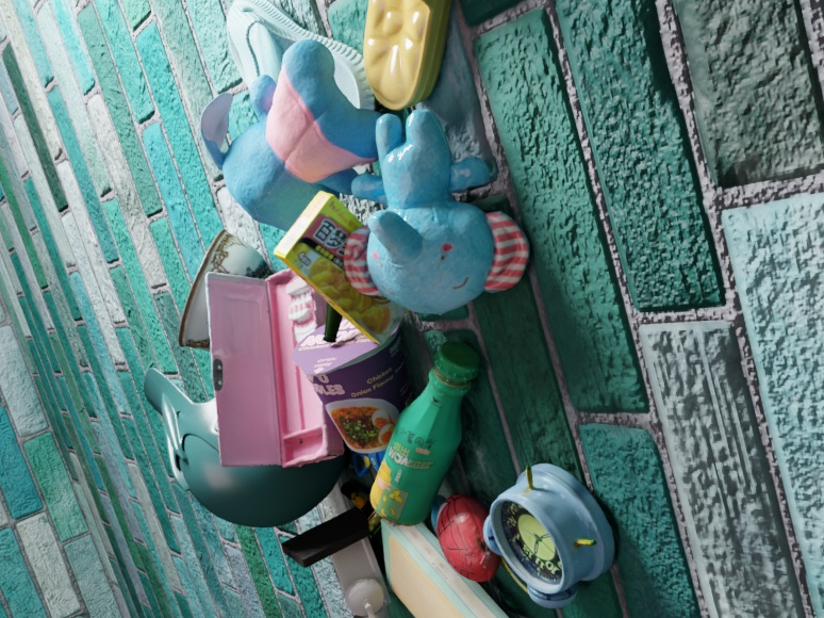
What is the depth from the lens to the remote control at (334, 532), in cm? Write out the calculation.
Opposite edges: (289, 557), (376, 513)
Real size across the line of sight: about 12.1 cm
Apparent size = sqrt((376 - 289)^2 + (557 - 513)^2) = 97 px
Focal length: about 980 px
Distance from the camera = focal length * real size / apparent size = 980 * 12.1 / 97 = 122.2 cm
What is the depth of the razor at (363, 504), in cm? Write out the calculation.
Opposite edges: (346, 481), (378, 531)
Real size across the line of sight: about 7.5 cm
Apparent size = sqrt((378 - 346)^2 + (531 - 481)^2) = 59 px
Distance from the camera = focal length * real size / apparent size = 980 * 7.5 / 59 = 124.6 cm
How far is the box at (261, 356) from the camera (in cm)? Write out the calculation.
Opposite edges: (276, 272), (294, 466)
Real size across the line of sight: about 22.2 cm
Apparent size = sqrt((294 - 276)^2 + (466 - 272)^2) = 195 px
Distance from the camera = focal length * real size / apparent size = 980 * 22.2 / 195 = 111.6 cm
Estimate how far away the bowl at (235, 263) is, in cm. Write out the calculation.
Opposite edges: (258, 251), (179, 344)
Real size across the line of sight: about 15.6 cm
Apparent size = sqrt((258 - 179)^2 + (344 - 251)^2) = 122 px
Distance from the camera = focal length * real size / apparent size = 980 * 15.6 / 122 = 125.3 cm
